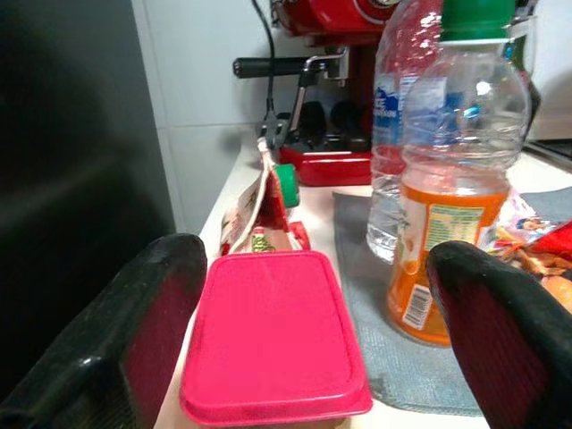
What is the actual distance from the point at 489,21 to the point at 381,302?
0.17m

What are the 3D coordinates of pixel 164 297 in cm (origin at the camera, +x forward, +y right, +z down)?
(7.2, -2.4, 1.6)

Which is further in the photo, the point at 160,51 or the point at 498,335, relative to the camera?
the point at 160,51

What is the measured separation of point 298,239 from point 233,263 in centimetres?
6.5

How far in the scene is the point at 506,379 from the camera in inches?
2.61

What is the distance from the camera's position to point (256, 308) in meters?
0.16

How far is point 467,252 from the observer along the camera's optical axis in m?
0.09

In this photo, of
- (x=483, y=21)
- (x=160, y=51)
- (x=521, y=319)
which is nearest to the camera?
(x=521, y=319)

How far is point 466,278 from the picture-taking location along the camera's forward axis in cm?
8.0

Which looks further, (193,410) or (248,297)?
(248,297)

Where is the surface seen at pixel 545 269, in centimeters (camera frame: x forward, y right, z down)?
(22.1, 15.9, 3.4)

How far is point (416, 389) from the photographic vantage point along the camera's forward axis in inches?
7.59

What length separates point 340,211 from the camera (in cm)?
39.9

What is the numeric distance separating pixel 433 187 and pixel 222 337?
0.12 meters

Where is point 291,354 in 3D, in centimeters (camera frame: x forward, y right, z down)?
(13.9, 0.2, 5.3)

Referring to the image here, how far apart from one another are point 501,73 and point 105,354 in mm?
182

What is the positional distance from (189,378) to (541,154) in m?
0.60

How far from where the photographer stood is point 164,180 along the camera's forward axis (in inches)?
28.12

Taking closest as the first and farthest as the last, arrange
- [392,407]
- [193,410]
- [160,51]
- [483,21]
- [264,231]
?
[193,410] → [483,21] → [392,407] → [264,231] → [160,51]

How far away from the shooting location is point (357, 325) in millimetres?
235

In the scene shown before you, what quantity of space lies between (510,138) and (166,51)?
2.077ft

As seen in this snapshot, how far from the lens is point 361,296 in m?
0.26

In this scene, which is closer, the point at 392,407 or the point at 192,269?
the point at 192,269
